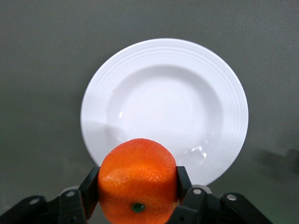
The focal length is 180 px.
1. Distance from the orange at <136, 167> to the plate at <163, 103>?
~5.5 inches
2. At what distance from the camera does the spot at <134, 125> appear?
~10.4 inches
3. I want to know how far the spot at <276, 32> is from the spot at <134, 125>.
~8.8 inches
4. Figure out the depth difference between the spot at <15, 111> and the closer spot at <276, 32>
~1.7 inches
5. Compute the depth difference, the plate at <163, 103> minus the orange at <136, 167>.
~4.9 inches
